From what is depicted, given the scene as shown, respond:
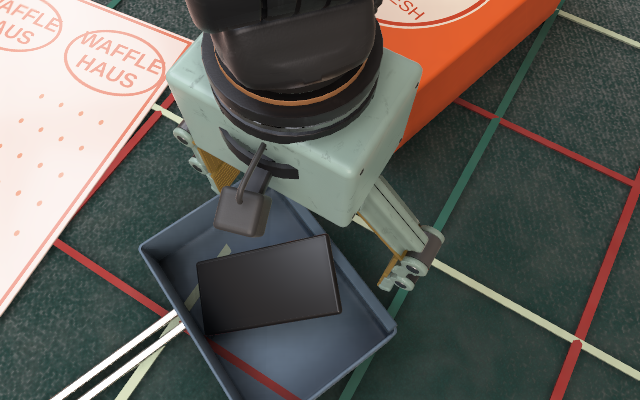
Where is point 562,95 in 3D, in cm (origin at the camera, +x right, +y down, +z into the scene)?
(31.6, -13.6, 63.5)

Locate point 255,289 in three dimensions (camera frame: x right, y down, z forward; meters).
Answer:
(-0.065, 0.090, 0.488)

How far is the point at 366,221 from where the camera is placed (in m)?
0.337

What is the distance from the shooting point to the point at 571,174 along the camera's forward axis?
0.589 m

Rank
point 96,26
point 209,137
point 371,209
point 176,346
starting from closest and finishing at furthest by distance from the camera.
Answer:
point 209,137 < point 371,209 < point 176,346 < point 96,26

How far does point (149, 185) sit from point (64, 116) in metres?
0.150

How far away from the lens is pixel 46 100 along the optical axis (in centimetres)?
62.2

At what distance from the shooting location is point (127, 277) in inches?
21.16

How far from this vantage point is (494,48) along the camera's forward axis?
0.590 meters

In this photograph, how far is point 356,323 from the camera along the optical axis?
0.513 meters

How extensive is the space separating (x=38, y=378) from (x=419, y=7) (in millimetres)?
560

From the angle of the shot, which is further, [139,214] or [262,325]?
[139,214]

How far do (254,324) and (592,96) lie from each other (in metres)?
0.515

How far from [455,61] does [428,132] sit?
11.6 centimetres

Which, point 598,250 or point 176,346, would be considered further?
point 598,250

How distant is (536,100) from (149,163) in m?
0.497

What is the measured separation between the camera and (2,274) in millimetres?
532

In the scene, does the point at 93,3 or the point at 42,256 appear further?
the point at 93,3

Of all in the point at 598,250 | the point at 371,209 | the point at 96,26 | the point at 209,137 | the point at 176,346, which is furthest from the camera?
the point at 96,26

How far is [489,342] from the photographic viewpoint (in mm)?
511

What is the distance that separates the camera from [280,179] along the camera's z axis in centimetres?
28.9

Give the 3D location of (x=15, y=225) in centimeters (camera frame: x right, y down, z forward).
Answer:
(-34.7, 2.9, 55.5)

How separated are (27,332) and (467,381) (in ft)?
1.512
